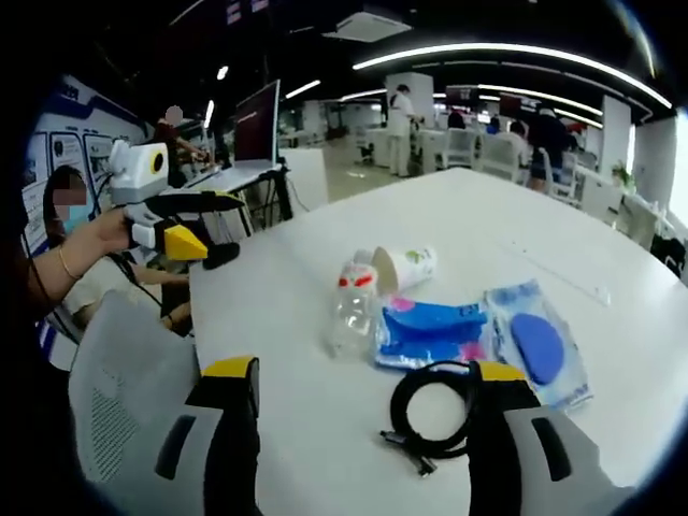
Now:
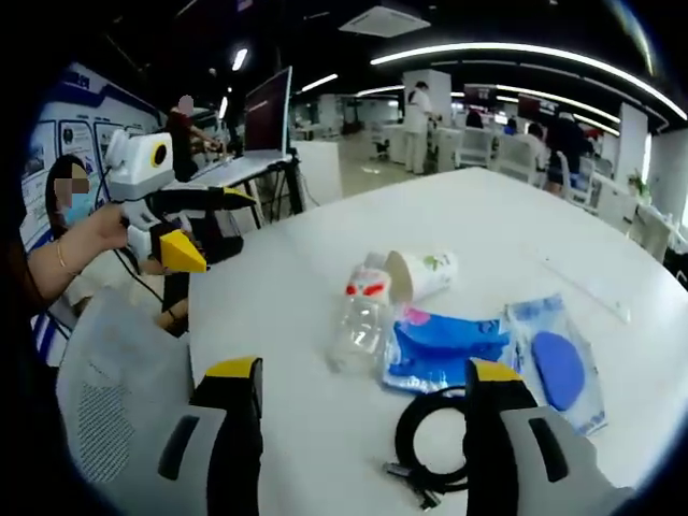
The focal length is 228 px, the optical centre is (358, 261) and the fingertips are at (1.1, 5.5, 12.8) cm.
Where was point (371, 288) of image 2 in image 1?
[361, 280]
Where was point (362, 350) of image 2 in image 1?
[357, 334]
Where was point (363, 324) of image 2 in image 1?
[356, 309]
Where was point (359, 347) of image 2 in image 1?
[354, 331]
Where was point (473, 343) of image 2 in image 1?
[455, 324]
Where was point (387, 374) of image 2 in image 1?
[379, 354]
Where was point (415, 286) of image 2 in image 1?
[400, 278]
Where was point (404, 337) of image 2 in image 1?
[392, 321]
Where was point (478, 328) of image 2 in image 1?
[459, 312]
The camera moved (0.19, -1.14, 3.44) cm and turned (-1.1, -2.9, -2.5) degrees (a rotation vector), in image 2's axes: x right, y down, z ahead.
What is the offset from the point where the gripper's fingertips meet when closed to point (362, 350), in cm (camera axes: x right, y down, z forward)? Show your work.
In image 1: (357, 334)
Lens distortion: too large to triangulate
Depth ≈ 20.8 cm
Right of the camera ≈ 0.4 cm
Down from the camera ≈ 8.6 cm
From the fingertips = (right, down, depth) - fingertips = (0.4, 8.6, 20.8) - (1.1, 5.5, 12.8) = (-0.7, 3.1, 8.0) cm
Between the fingers? no
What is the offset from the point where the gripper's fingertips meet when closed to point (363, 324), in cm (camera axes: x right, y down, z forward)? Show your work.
In image 1: (356, 309)
Lens distortion: small
With the camera's turn undone = (356, 309) rotated by (1.1, 2.9, 2.5) degrees = (366, 305)
Shift in y = 305 - 324 = -19 px
Pixels from centre = 305 - 261 = 44 px
Depth = (focal length · move down - pixels from centre · move ahead) / shift = (228 · (-1.14) - 44 · 3.44) / (-19) = (-259.92 - 151.36) / (-19) = -411.28 / (-19) = 21.6 cm
Right of the camera = (x - centre x) · depth / focal length = (363 - 358) · 21.6 / 228 = 0.5 cm
Down from the camera = (y - centre y) · depth / focal length = (324 - 261) · 21.6 / 228 = 6.0 cm
From the fingertips = (right, down, depth) - fingertips = (0.5, 6.0, 21.6) - (1.1, 5.5, 12.8) = (-0.6, 0.5, 8.8) cm
Between the fingers? no
